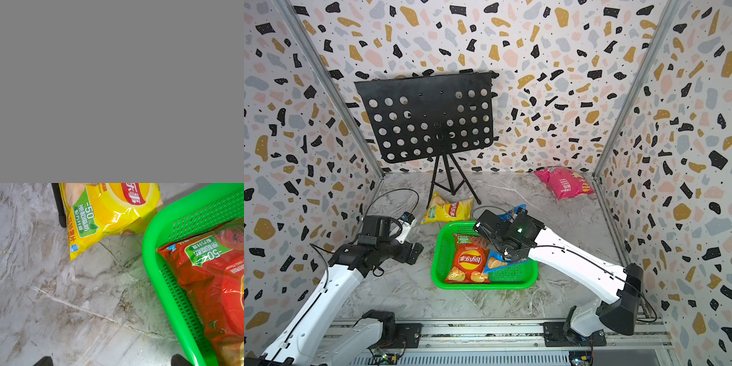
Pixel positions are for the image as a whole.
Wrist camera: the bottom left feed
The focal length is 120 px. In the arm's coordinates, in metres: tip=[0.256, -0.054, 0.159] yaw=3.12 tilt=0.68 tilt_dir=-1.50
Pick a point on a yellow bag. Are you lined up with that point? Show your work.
Yellow bag: at (109, 212)
Spot straight below the gripper: (117, 335)
Error right in the image ≈ -0.007 m
Error up in the image ≈ 0.185 m
Image right, in the arm's axes = (cos(yaw), sin(yaw)) = (cos(3.12), sin(3.12)) = (-1.000, 0.022)
Image up, in the arm's axes = (-sin(yaw), cos(yaw)) = (-0.022, -1.000)
Move = error right × image right + error up × image up = -0.007 × (-1.000, 0.022) + 0.185 × (-0.022, -1.000) = (0.003, -0.185) m
Goal = tip + move = (0.256, -0.054) + (0.003, -0.185) = (0.259, -0.239) m
Length of the move = √(0.003² + (-0.185)²) = 0.185 m
Lined up (within 0.02 m)? 0.185 ≥ 0.02, so no
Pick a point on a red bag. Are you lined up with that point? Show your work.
Red bag: at (232, 291)
Spot straight below the gripper: (117, 335)
Error right in the image ≈ 0.152 m
Error up in the image ≈ 0.061 m
Image right, in the arm's axes = (cos(yaw), sin(yaw)) = (cos(3.12), sin(3.12)) = (-1.000, 0.022)
Image up, in the arm's axes = (-sin(yaw), cos(yaw)) = (-0.022, -1.000)
Move = error right × image right + error up × image up = 0.152 × (-1.000, 0.022) + 0.061 × (-0.022, -1.000) = (-0.153, -0.058) m
Goal = tip + move = (0.256, -0.054) + (-0.153, -0.058) = (0.103, -0.112) m
Length of the move = √((-0.153)² + (-0.058)²) = 0.164 m
Lined up (within 0.02 m)? 0.164 ≥ 0.02, so no
